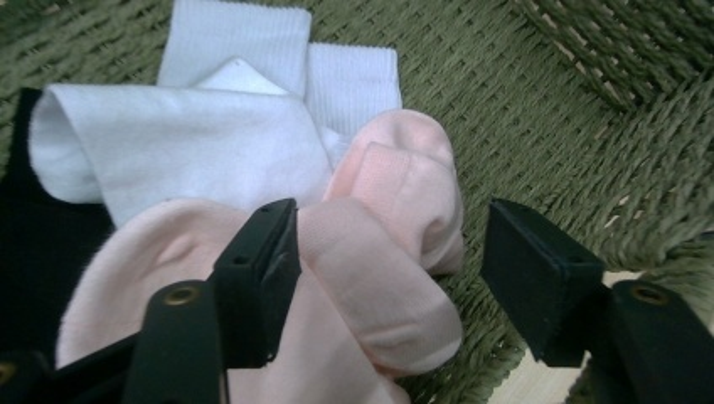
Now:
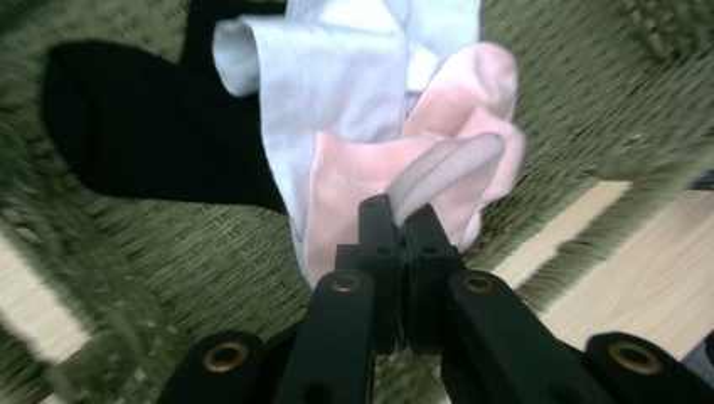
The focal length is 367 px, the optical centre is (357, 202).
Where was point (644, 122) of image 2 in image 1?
[626, 181]
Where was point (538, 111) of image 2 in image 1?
[494, 184]
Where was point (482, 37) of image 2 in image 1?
[406, 107]
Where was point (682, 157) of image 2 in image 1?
[699, 230]
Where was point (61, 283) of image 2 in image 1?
out of view
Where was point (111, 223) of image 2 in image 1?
out of view
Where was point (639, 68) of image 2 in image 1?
[600, 120]
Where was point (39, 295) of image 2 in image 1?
out of view
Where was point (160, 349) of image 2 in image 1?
out of view
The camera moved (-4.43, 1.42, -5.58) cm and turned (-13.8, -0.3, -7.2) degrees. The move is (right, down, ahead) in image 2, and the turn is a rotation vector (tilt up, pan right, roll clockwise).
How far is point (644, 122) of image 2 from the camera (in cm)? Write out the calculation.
In image 1: (626, 181)
Lens distortion: small
Corrected for the turn = (626, 181) rotated by (13.8, 0.3, 7.2) degrees = (644, 125)
Shift in y = 125 - 122 = 3 px, too small to triangulate
Depth ≈ 20.2 cm
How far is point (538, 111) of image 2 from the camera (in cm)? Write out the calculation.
In image 1: (494, 184)
Lens distortion: small
Corrected for the turn = (494, 184) rotated by (13.8, 0.3, 7.2) degrees = (508, 111)
Shift in x = 508 - 538 = -30 px
Pixels from centre = 508 - 357 = 151 px
Depth = (focal length · move right - pixels from centre · move ahead) / shift = (367 · (-4.43) - 151 · (-5.58)) / (-30) = (-1625.81 - (-842.58)) / (-30) = -783.23 / (-30) = 26.1 cm
